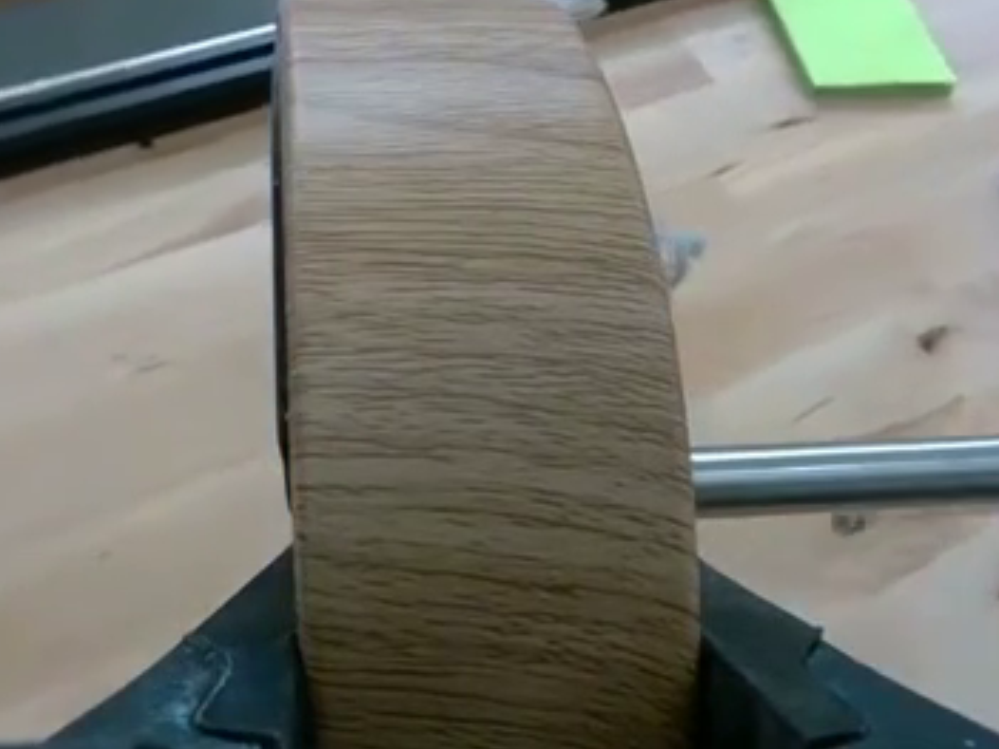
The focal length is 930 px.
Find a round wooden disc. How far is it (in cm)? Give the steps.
Pixel: (482, 402)
Edges: (284, 463), (685, 435)
Size in the image = √((685 - 284)² + (463 - 435)²) = 402 px
Real size ≈ 3.4 cm
Distance = focal length × real size / size in the image = 930 × 3.4 / 402 = 7.9 cm
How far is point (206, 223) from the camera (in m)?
0.344
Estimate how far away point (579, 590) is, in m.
0.075
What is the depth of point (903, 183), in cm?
40.2
